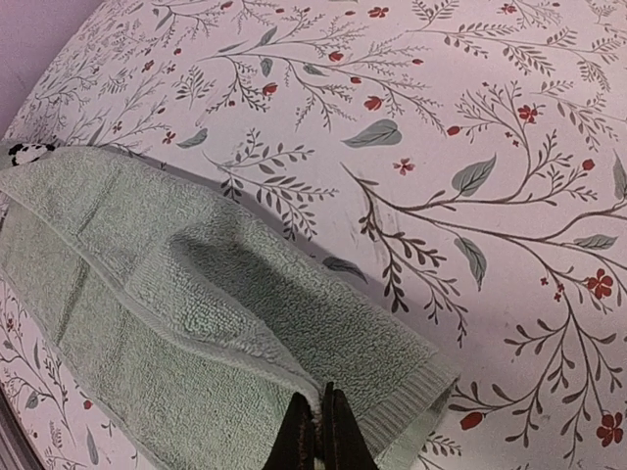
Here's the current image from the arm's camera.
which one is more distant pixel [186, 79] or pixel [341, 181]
pixel [186, 79]
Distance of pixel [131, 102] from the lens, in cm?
27.4
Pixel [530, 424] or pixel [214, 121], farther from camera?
pixel [214, 121]
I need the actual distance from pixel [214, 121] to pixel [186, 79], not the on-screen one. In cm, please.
7.2
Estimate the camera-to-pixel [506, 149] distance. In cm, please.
16.1
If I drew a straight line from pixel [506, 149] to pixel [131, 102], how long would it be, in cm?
31.7
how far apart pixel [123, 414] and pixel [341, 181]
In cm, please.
20.0
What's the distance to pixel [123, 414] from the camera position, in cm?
16.8
